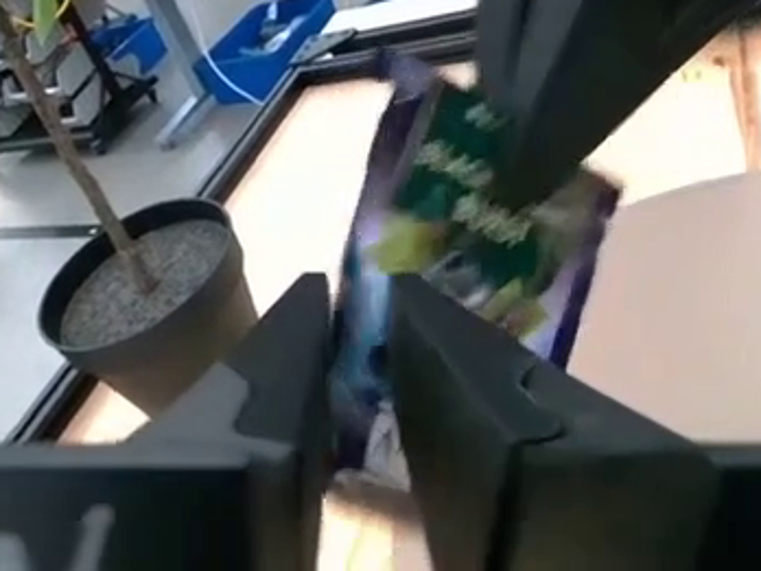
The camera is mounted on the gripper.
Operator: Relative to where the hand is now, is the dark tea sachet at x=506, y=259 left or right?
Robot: Confirmed: right.
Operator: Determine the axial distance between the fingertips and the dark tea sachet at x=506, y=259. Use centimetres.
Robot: 1.6 centimetres ahead.
